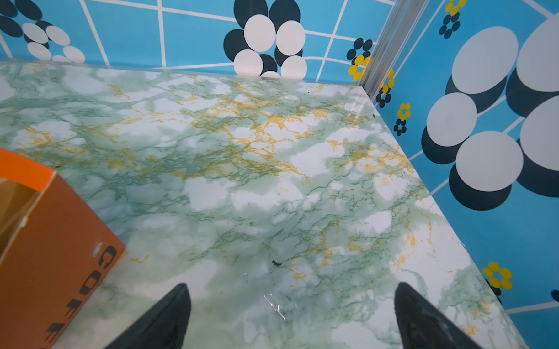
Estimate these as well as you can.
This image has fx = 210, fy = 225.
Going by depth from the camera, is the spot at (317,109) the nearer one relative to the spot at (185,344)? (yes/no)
no
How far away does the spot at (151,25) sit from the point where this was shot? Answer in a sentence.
The spot at (151,25) sits about 34 cm away.
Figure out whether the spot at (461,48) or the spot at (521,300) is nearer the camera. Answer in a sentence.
The spot at (521,300) sits closer.
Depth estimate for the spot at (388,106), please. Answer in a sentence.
The depth is 44 cm.
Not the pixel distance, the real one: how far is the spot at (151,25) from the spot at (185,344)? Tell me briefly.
About 40 cm, straight-line.
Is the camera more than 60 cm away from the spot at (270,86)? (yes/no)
no
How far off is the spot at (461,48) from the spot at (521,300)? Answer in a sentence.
They're about 33 cm apart.
